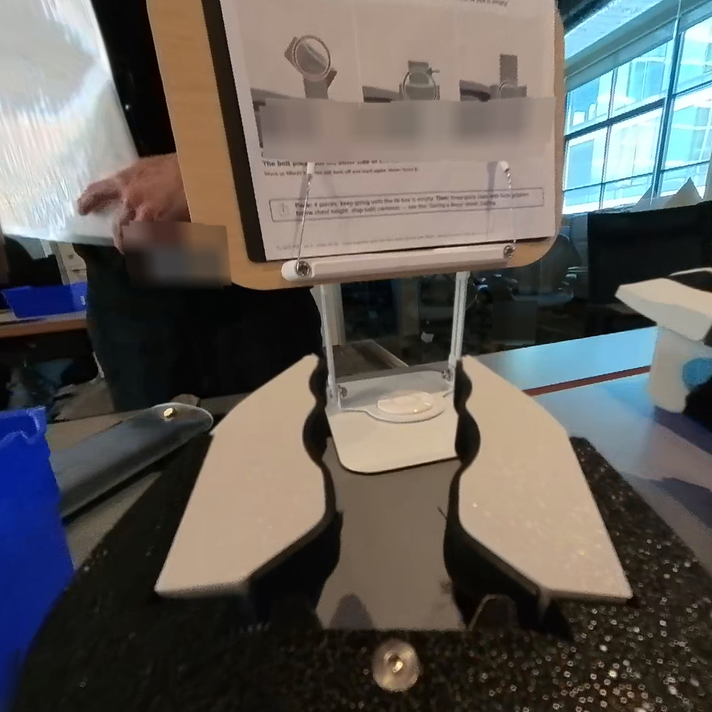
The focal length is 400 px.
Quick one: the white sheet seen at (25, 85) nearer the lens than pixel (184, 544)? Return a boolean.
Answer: False
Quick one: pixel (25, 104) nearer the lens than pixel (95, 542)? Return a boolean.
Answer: False
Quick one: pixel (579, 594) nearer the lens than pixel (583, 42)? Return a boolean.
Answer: True
